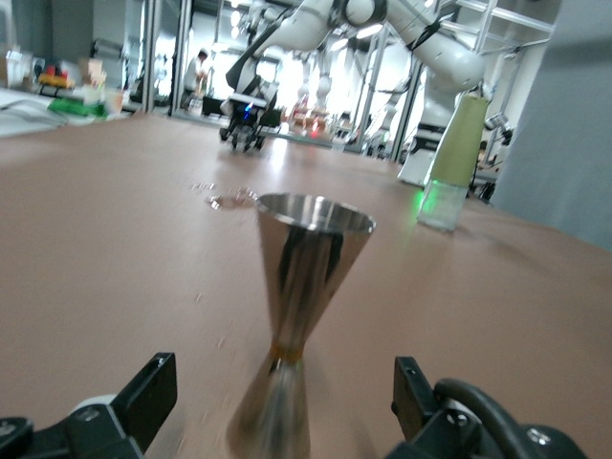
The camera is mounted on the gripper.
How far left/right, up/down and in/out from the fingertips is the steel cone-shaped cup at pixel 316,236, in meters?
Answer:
right 0.013 m / up 0.064 m / back 0.033 m
